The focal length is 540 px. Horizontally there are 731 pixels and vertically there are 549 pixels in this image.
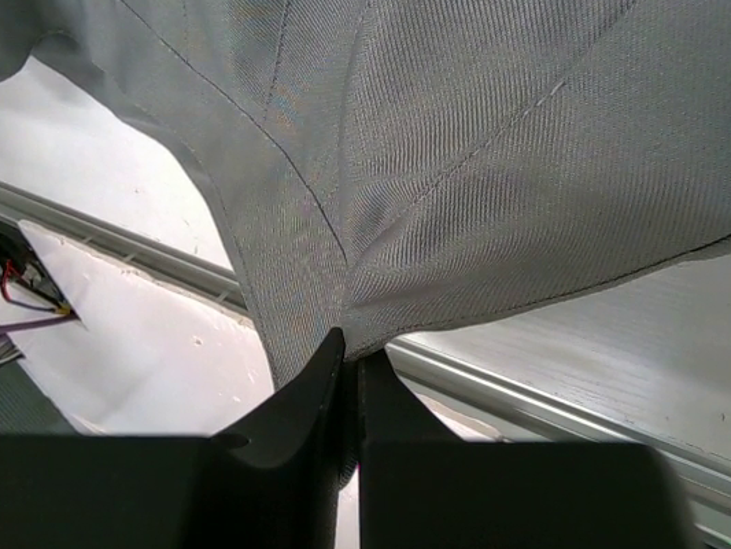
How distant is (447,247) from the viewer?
0.461 ft

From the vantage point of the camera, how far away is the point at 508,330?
7.89 inches

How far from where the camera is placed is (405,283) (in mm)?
139

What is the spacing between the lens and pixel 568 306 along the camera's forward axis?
6.97 inches

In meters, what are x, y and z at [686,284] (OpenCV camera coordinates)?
(0.090, 0.003, 0.148)

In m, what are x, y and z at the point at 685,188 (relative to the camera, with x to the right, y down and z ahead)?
(0.071, -0.019, 0.116)

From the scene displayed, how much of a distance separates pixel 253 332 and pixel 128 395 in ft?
1.148

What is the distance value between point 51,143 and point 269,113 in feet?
0.696

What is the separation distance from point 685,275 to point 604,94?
60 millimetres

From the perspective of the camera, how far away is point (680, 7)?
0.104 meters

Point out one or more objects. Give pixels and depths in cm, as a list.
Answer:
- cloth (487, 148): 13.8 cm

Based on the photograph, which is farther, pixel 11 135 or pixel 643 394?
pixel 11 135

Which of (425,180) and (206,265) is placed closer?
(425,180)

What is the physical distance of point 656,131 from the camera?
11.6 cm

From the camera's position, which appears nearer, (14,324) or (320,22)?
(320,22)

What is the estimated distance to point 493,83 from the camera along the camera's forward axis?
0.131 metres

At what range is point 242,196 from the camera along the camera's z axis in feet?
0.693
